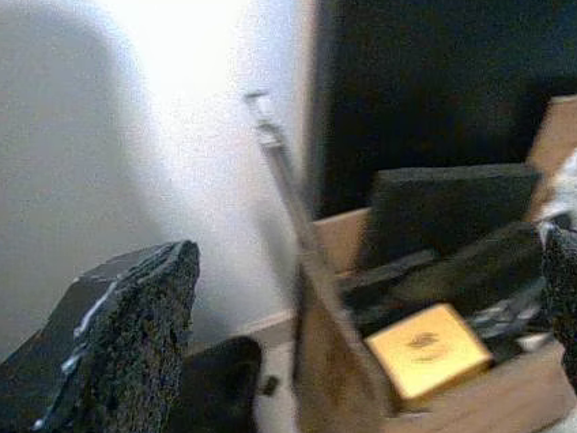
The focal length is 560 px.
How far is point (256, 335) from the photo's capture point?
3.012ft

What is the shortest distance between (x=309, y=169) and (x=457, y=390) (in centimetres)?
27.3

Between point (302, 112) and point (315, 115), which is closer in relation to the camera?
point (315, 115)

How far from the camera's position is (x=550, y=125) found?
62.6 centimetres

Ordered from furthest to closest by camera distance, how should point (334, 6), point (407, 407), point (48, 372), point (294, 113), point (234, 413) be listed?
point (234, 413), point (294, 113), point (407, 407), point (334, 6), point (48, 372)

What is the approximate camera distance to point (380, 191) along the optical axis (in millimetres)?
591

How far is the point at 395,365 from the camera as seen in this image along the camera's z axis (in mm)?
568

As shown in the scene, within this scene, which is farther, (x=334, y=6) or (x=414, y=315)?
(x=414, y=315)

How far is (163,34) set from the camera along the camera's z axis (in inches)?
22.62

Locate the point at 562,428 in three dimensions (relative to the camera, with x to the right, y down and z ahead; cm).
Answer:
(42.8, 33.1, 84.8)

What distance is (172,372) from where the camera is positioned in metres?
0.098

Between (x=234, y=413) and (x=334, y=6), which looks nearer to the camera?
(x=334, y=6)

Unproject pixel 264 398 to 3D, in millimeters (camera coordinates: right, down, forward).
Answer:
(-38, 288, 888)

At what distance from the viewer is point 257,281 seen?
874 millimetres

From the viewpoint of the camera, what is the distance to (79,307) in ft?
0.247

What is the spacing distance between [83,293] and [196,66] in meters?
0.564

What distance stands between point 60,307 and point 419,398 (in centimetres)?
52.5

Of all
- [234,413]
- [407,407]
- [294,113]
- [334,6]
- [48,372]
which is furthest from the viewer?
[234,413]

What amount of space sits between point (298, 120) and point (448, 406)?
0.366 meters

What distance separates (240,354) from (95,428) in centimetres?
71.2

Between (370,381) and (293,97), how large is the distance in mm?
342

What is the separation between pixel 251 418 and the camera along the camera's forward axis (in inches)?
31.78

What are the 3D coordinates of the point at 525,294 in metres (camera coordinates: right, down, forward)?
(0.272, 0.090, 0.623)
